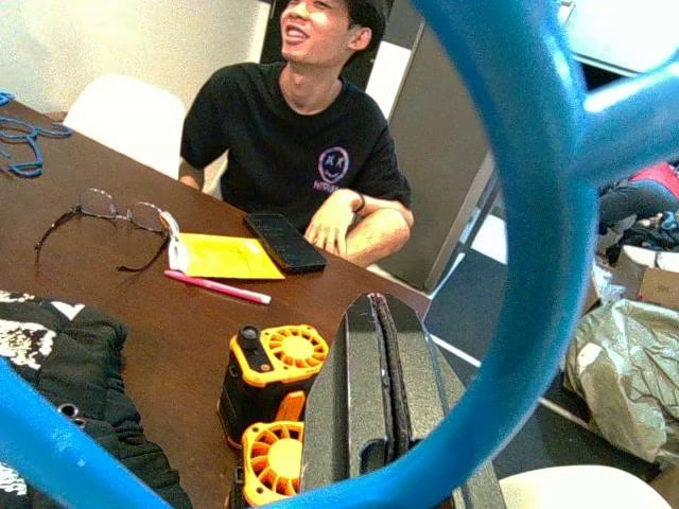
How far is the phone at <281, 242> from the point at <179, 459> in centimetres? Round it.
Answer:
Straight-line distance, the phone at <281, 242> to the point at <179, 459>: 39 cm.
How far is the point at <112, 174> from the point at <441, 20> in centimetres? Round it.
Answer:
Straight-line distance, the point at <112, 174> to the point at <441, 20>: 81 cm.
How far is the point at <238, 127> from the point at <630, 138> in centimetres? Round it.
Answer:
Straight-line distance, the point at <238, 127> to the point at <630, 138>: 95 cm.
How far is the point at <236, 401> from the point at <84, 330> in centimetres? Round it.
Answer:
Straight-line distance, the point at <236, 401> to the point at <84, 330>: 15 cm.
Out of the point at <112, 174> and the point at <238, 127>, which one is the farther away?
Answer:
Depth comparison of the point at <112, 174> and the point at <238, 127>: the farther is the point at <238, 127>.
